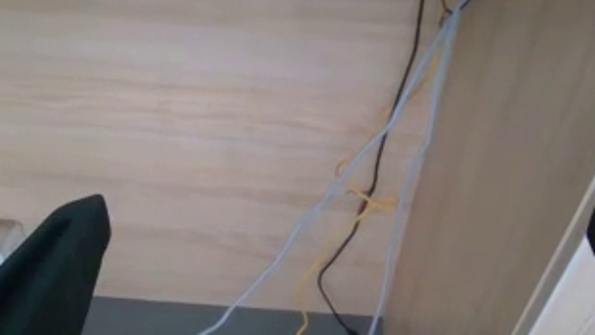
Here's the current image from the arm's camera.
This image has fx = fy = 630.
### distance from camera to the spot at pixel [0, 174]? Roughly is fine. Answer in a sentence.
The z-distance from the camera to the spot at pixel [0, 174] is 114 centimeters.

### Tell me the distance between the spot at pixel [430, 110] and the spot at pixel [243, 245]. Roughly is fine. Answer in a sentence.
The distance of the spot at pixel [430, 110] from the spot at pixel [243, 245] is about 44 centimeters.

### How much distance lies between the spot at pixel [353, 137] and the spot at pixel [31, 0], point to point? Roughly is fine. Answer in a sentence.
A string stretched from the spot at pixel [353, 137] to the spot at pixel [31, 0] would measure 50 centimeters.

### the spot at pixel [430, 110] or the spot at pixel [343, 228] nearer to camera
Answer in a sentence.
Of the spot at pixel [430, 110] and the spot at pixel [343, 228], nearest the camera position is the spot at pixel [430, 110].

